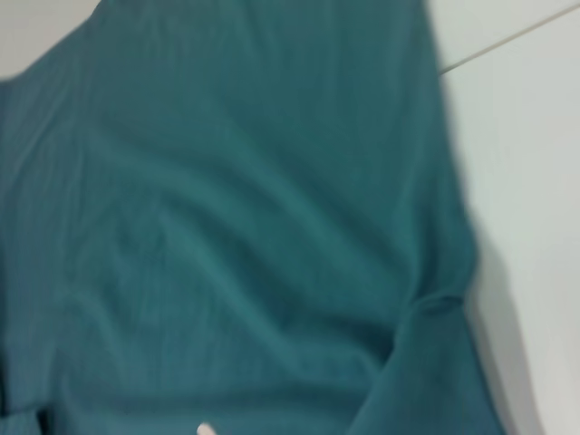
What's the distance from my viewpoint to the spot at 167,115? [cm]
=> I'd say 47.5 cm.
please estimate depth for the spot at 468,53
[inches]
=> It's roughly 12.8 in from the lens.
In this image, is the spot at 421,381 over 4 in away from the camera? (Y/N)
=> Y
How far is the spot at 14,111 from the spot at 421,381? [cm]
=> Around 59.4 cm, point to point.
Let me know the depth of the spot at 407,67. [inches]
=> I'd say 13.5 in.
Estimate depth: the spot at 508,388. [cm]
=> 25.0 cm, roughly.
